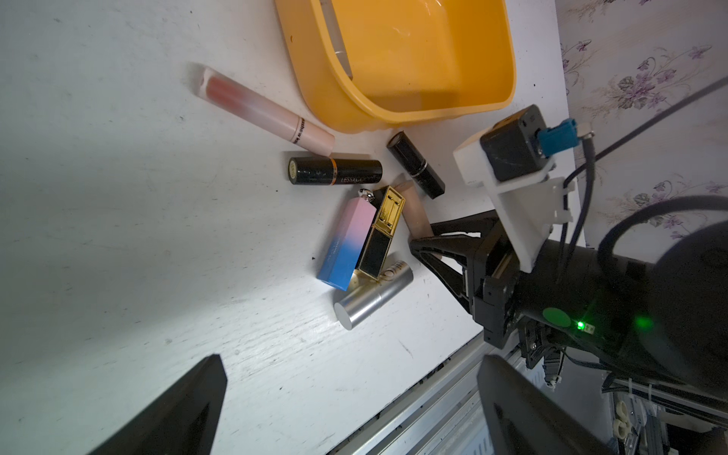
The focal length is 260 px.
gripper opening for the pale pink tube seen at (221, 90) (m)	0.02
the pale pink tube seen at (221, 90) distance to camera (m)	0.16
